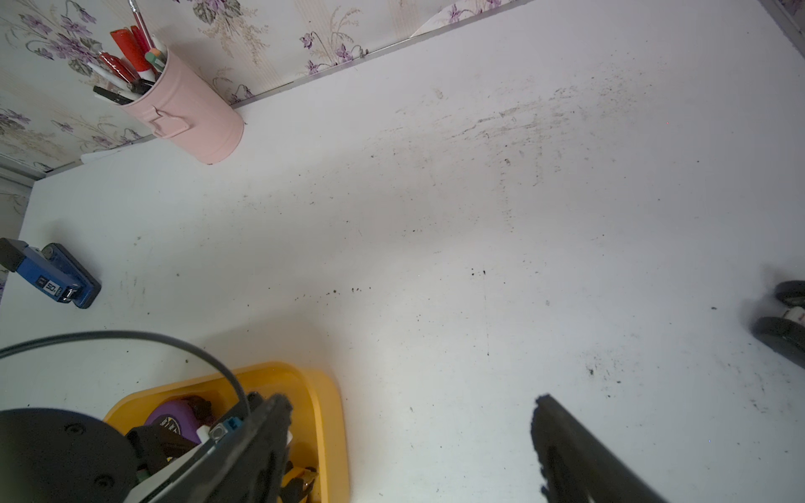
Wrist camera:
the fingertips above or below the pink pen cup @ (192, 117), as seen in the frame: below
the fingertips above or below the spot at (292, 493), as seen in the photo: above
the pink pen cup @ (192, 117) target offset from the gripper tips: 28 cm to the left, 7 cm up, 34 cm forward
